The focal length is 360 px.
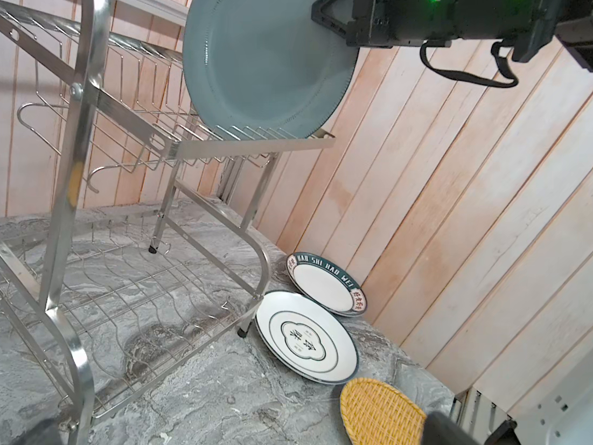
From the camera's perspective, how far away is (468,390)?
2.639 ft

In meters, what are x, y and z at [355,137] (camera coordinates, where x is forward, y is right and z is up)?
(0.868, 0.127, 0.183)

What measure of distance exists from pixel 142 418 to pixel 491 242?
686 millimetres

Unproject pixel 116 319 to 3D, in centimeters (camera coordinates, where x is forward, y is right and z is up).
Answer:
(48.6, -26.1, -13.1)

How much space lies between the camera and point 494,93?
2.426 feet

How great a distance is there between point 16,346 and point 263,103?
0.40 meters

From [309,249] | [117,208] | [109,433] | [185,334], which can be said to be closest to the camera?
[109,433]

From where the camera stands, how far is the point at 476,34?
0.31 meters

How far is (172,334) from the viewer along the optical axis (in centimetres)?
51.5

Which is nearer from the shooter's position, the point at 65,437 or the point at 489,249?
the point at 65,437

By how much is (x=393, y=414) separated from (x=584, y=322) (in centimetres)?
38.4

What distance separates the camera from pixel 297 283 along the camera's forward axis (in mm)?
759

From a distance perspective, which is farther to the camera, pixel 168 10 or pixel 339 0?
pixel 168 10

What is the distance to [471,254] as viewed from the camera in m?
0.79

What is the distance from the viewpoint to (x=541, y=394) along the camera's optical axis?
0.76m

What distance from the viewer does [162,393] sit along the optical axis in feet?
1.42

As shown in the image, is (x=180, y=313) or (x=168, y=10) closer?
(x=180, y=313)

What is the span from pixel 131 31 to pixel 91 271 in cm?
39.3

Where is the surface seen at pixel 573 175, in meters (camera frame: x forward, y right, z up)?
(0.702, 0.464, 0.074)

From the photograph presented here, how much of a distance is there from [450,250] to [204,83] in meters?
0.60

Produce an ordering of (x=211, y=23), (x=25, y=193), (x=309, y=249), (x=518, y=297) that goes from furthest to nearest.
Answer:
(x=309, y=249), (x=518, y=297), (x=25, y=193), (x=211, y=23)

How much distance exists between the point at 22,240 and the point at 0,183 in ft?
0.35

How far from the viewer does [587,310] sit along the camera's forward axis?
2.337 ft
